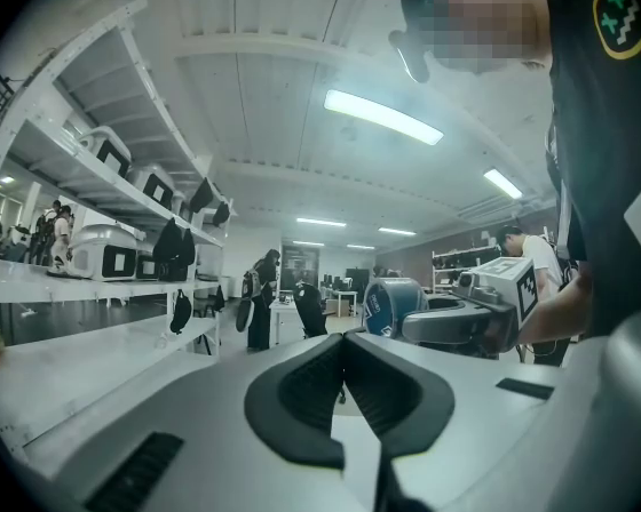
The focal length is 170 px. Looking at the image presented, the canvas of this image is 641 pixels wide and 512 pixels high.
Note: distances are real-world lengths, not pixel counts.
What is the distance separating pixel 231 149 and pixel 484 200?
4718 millimetres

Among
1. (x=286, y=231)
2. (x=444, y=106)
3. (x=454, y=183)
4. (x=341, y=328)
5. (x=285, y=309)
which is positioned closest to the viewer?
(x=444, y=106)

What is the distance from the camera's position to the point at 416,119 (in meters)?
1.117

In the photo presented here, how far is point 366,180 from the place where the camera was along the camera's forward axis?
2.736m

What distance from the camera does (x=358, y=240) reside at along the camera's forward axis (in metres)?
4.801

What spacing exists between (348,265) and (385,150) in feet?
10.985

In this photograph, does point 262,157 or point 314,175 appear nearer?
point 262,157

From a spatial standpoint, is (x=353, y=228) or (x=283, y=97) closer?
(x=283, y=97)

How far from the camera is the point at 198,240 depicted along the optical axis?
1.437 metres

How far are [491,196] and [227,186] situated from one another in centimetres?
515.0

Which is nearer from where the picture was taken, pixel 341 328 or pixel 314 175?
pixel 314 175

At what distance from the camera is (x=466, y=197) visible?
267.8cm

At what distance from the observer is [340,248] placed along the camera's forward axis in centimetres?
483.5

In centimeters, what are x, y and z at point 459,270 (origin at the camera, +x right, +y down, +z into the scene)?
(334.9, 36.6, 342.2)

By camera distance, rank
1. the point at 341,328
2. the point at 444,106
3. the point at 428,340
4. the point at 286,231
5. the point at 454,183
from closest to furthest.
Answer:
the point at 428,340
the point at 444,106
the point at 454,183
the point at 341,328
the point at 286,231

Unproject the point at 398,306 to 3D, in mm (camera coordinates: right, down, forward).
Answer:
(78, 52, 159)

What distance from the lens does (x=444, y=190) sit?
2632mm

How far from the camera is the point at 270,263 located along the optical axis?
7.558 ft

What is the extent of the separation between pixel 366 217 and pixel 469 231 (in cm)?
266.7

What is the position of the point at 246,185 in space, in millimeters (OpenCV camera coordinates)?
(-1406, -1312, 3030)

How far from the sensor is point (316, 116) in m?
1.573

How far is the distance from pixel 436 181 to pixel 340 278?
339.5cm

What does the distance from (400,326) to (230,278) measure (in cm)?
521.3
